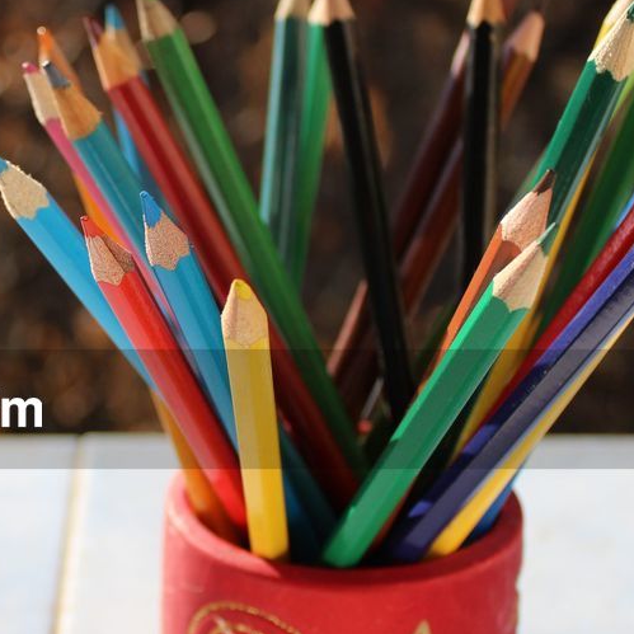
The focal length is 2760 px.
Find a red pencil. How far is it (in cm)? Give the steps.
Position in the image: (214, 248)
Edges: (103, 33), (347, 502)
Apparent span = √((347 - 103)² + (502 - 33)²) = 529 px
Real span ≈ 11.2 cm
Depth = focal length × real span / apparent span = 2760 × 11.2 / 529 = 58.4 cm
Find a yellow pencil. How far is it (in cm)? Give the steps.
Position in the image: (256, 421)
Edges: (239, 280), (272, 557)
Apparent span = √((272 - 239)² + (557 - 280)²) = 279 px
Real span ≈ 5.5 cm
Depth = focal length × real span / apparent span = 2760 × 5.5 / 279 = 54.4 cm
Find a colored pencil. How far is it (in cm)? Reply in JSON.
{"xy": [238, 209], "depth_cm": 59.0}
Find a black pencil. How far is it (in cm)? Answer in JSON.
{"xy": [365, 183], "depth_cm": 60.8}
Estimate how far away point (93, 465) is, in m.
0.782
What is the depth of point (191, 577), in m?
0.595
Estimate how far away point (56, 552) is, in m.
0.732
